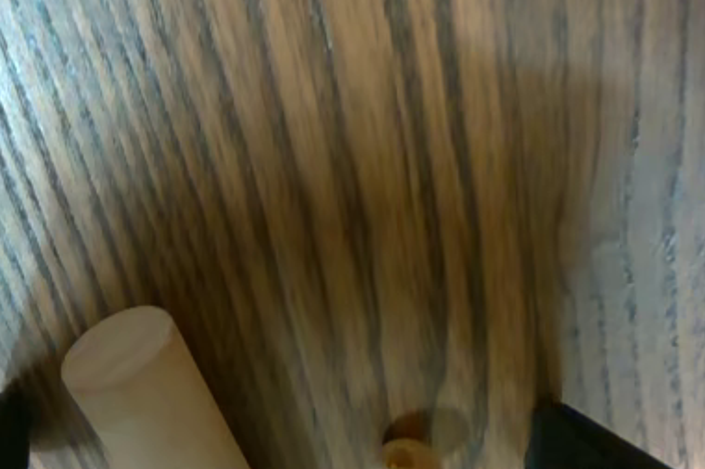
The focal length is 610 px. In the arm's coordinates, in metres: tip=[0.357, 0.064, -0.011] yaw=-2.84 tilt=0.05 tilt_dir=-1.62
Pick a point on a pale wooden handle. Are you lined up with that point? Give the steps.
Pale wooden handle: at (132, 375)
Going straight down, the gripper lands at: (275, 422)
Error right in the picture ≈ -0.018 m
Error up in the picture ≈ 0.021 m
Picture right, in the arm's axes = (cos(yaw), sin(yaw)) = (cos(-2.84), sin(-2.84)) = (-0.955, -0.297)
Picture up, in the arm's axes = (-sin(yaw), cos(yaw)) = (0.297, -0.955)
Move = error right * picture right + error up * picture up = -0.018 * (-0.955, -0.297) + 0.021 * (0.297, -0.955) = (0.023, -0.015) m
New position = tip + move = (0.357, 0.064) + (0.023, -0.015) = (0.380, 0.049) m
Distance to move = sqrt(0.023^2 + (-0.015)^2) = 0.027 m
Lined up (within 0.02 m)? 0.027 >= 0.02, so no
